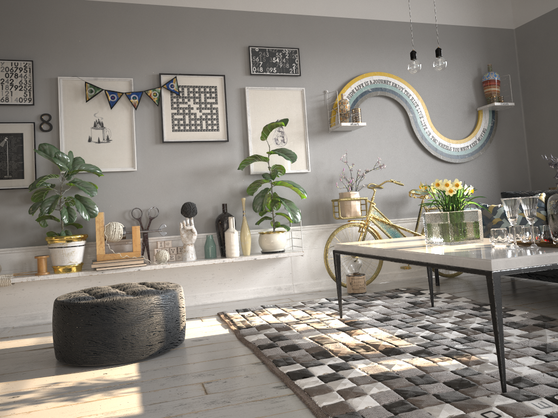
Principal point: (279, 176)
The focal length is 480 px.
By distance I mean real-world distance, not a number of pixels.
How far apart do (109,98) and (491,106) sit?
3747mm

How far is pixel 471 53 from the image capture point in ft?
17.1

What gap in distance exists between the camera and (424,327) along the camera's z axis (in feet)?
9.11

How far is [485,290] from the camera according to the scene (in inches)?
153

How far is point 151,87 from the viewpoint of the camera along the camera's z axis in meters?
4.16

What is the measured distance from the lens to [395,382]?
194 centimetres

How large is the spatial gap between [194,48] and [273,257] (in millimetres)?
1976

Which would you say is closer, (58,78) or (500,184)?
(58,78)

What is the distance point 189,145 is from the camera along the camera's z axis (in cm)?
422

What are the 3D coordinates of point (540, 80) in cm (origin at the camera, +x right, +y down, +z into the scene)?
(278, -102, 513)

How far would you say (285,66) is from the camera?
453cm

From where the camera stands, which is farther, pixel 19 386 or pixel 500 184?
pixel 500 184

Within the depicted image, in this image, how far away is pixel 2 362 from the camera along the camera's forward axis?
106 inches

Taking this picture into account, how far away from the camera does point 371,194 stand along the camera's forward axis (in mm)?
4707

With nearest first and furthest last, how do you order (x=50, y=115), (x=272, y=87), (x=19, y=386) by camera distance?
(x=19, y=386), (x=50, y=115), (x=272, y=87)

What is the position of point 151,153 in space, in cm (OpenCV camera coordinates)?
(-109, -19, 411)

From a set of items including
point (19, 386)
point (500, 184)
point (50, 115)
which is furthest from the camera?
point (500, 184)

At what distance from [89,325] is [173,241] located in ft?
5.40

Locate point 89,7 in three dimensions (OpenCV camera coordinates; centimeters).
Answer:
(-160, -142, 407)

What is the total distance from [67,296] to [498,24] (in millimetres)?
5085

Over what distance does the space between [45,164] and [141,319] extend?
1.94 meters

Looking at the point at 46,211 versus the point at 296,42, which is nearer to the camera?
the point at 46,211

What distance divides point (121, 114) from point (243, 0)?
1.56 m
